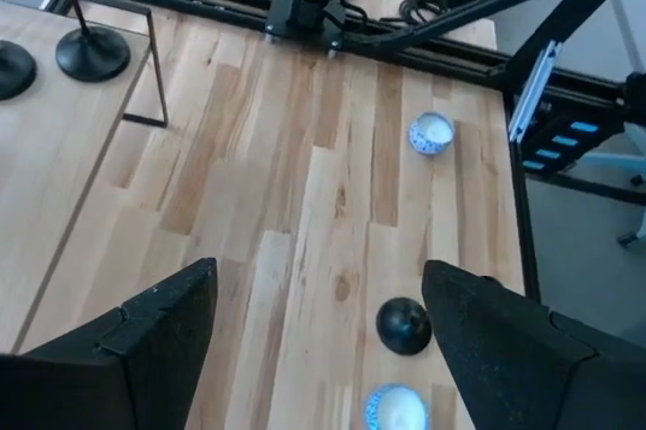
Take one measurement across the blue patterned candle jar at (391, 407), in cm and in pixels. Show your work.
Actual span: about 6.2 cm
Edges: (366, 407), (424, 407)
Span in pixels = 424 - 366 = 58 px
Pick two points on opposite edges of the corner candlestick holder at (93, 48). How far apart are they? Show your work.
Actual span: about 5.9 cm
Edges: (63, 72), (102, 27)
Span in pixels = sqrt((102 - 63)^2 + (72 - 27)^2) = 60 px
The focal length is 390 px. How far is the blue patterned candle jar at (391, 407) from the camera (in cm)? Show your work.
Depth = focal length * actual span / span in pixels = 390 * 6.2 / 58 = 41.7 cm
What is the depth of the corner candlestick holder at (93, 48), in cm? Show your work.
Depth = focal length * actual span / span in pixels = 390 * 5.9 / 60 = 38.4 cm
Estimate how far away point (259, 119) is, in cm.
57.9
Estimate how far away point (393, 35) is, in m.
0.642
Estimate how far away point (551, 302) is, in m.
1.553
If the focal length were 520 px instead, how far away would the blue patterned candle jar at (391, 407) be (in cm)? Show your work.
Depth = focal length * actual span / span in pixels = 520 * 6.2 / 58 = 55.6 cm
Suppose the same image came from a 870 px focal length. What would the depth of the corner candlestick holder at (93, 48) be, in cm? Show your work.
Depth = focal length * actual span / span in pixels = 870 * 5.9 / 60 = 85.5 cm
